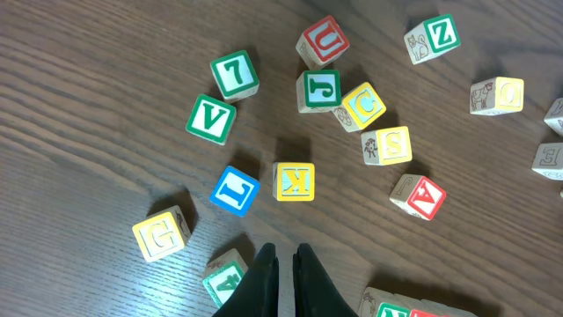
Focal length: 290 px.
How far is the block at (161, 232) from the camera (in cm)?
21.4
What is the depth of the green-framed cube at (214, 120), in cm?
21.4
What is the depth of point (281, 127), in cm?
25.5
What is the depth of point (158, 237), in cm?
21.0
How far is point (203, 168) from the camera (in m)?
0.245
